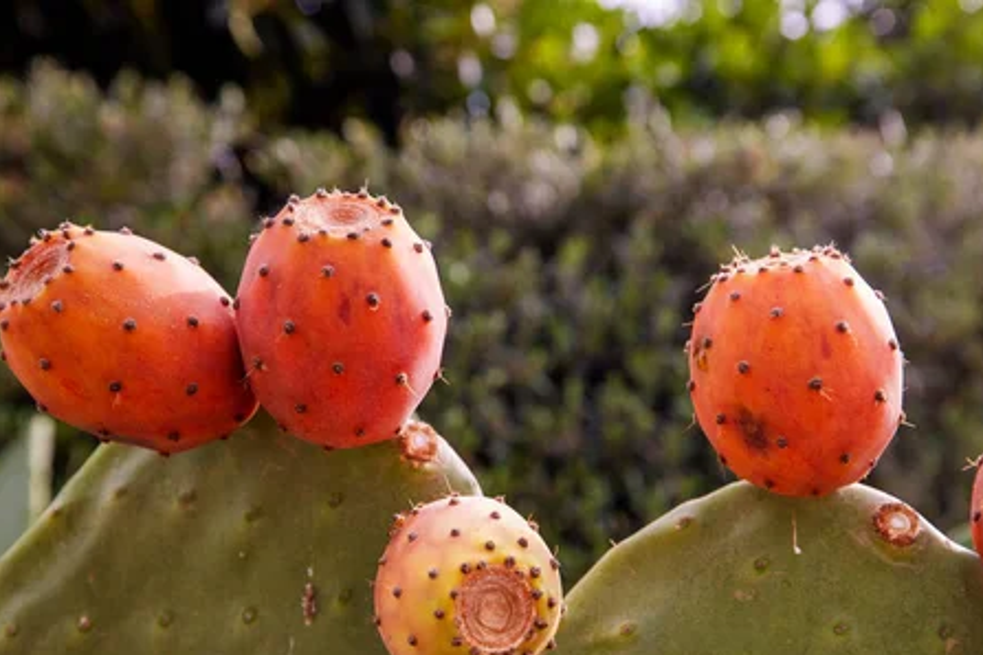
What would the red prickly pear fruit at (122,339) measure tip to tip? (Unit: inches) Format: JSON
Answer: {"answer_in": 2.8}
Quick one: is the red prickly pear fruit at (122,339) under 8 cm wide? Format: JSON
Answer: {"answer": true}
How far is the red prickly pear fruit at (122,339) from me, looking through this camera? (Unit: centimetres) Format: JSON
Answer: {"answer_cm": 44.4}
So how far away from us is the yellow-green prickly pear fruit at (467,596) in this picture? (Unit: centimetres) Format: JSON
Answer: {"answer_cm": 42.3}
